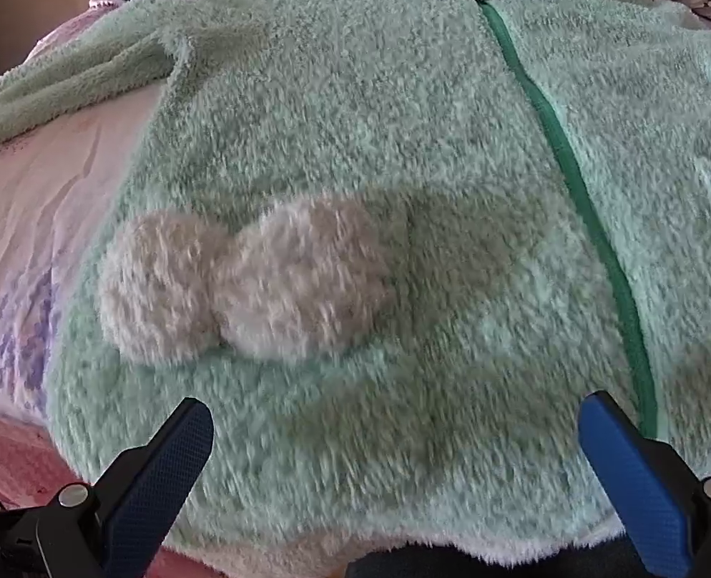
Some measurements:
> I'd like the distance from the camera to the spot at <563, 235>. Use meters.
I'd estimate 0.168 m.
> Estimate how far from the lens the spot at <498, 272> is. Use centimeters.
Approximately 16.0 cm.
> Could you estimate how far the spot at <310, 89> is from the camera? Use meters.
That's 0.235 m.
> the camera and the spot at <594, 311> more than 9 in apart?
no
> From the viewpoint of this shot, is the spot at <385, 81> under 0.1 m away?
no
